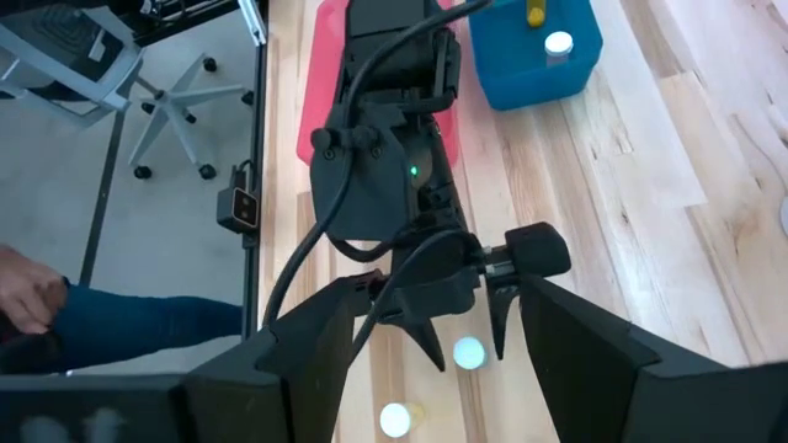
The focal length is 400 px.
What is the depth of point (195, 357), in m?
1.427
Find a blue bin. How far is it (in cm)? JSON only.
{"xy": [521, 81], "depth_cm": 42.9}
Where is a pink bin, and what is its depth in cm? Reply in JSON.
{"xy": [329, 22], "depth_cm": 57.0}
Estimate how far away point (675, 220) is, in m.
0.381
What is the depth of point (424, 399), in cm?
39.5
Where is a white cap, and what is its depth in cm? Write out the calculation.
Position in the image: (469, 350)
Edges: (469, 337), (469, 369)
Size in pixels = 369 - 337 = 32 px
Physical size ≈ 2.6 cm
Depth = focal length * physical size / size in pixels = 400 * 2.6 / 32 = 32.5 cm
